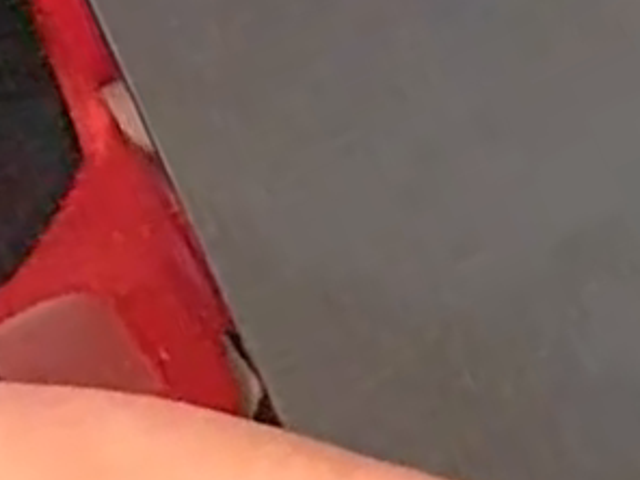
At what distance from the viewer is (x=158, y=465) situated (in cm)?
33.9

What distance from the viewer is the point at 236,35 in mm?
538

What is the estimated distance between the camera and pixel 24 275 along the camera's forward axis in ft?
2.372

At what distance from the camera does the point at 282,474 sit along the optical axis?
34.1 cm

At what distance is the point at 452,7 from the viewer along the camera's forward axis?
1.760 feet

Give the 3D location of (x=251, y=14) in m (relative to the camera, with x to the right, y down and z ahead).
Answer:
(-0.027, -0.089, 0.536)

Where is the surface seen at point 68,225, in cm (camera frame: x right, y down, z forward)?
(-13.4, -0.7, 72.5)

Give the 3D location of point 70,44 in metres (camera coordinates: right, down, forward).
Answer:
(-0.133, -0.104, 0.722)

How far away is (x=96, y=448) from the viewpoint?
1.105 feet

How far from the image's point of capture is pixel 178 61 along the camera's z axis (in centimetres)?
53.9

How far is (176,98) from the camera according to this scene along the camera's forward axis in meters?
0.540

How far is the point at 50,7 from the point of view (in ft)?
2.378
